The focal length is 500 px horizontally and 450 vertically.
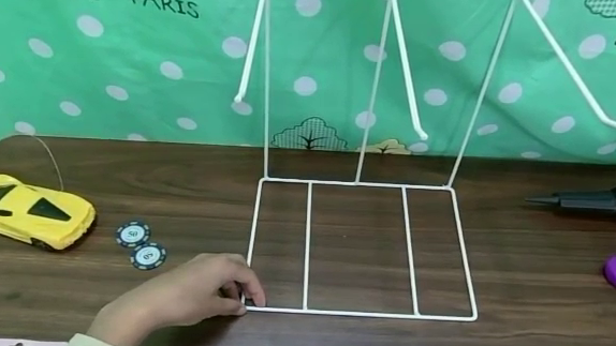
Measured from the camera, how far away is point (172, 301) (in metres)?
0.424

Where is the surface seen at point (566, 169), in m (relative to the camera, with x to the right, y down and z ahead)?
(0.357, -0.004, 0.697)

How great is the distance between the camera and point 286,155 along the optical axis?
71.6 cm

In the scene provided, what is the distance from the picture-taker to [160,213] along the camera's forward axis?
2.044 feet

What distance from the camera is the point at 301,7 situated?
54.3cm

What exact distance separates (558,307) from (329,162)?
35.4 cm

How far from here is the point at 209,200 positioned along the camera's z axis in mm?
637

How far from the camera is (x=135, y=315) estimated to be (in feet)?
1.333

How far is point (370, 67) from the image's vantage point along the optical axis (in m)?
0.591

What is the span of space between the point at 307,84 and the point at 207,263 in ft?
0.884

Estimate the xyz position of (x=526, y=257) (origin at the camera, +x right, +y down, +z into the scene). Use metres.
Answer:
(0.260, 0.113, 0.588)

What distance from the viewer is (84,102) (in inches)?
26.43

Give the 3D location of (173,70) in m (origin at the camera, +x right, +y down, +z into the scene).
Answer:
(-0.157, -0.131, 0.604)

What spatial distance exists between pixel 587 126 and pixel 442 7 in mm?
265

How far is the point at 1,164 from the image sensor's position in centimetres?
69.1
